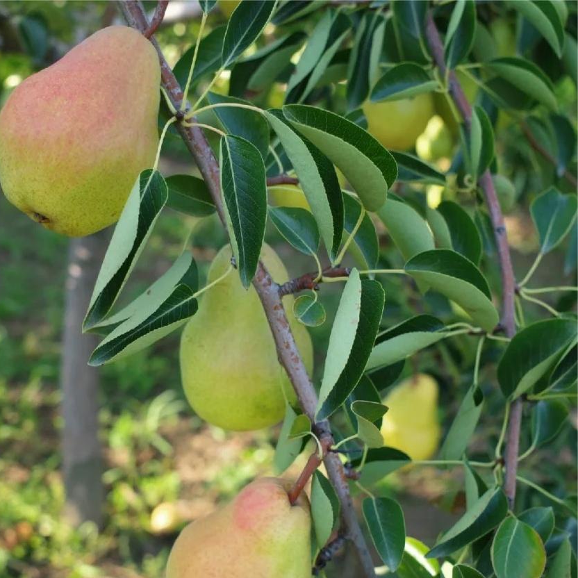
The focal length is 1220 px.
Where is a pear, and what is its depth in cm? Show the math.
Location: (82, 133)
Endpoints: (36, 220), (136, 30)
Size in the image = √((136 - 36)² + (220 - 30)²) = 215 px
Actual size ≈ 9.5 cm
Depth = focal length · actual size / size in the image = 1220 · 9.5 / 215 = 53.9 cm
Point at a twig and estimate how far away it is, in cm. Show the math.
Location: (502, 249)
Endpoints: (429, 10), (513, 503)
Size in the image = √((513 - 429)² + (503 - 10)²) = 500 px
Actual size ≈ 28.9 cm
Depth = focal length · actual size / size in the image = 1220 · 28.9 / 500 = 70.5 cm
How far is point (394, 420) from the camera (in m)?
1.007
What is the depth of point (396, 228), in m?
0.605
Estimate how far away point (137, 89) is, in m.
0.549
